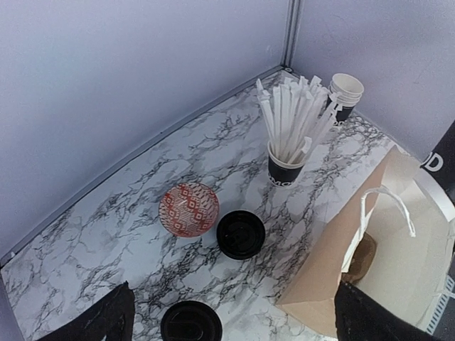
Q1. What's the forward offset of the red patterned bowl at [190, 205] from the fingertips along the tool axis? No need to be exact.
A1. roughly 366 millimeters

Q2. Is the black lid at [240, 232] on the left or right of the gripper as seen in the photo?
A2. right

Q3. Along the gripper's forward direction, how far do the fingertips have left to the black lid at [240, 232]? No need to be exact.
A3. roughly 299 millimeters

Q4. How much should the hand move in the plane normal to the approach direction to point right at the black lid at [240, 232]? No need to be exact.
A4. 15 millimeters right, 198 millimeters down

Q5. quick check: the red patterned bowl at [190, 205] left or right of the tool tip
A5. left

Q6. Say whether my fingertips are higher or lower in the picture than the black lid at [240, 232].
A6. lower

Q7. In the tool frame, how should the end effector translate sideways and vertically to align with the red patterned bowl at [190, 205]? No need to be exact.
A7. 91 millimeters left, 180 millimeters down

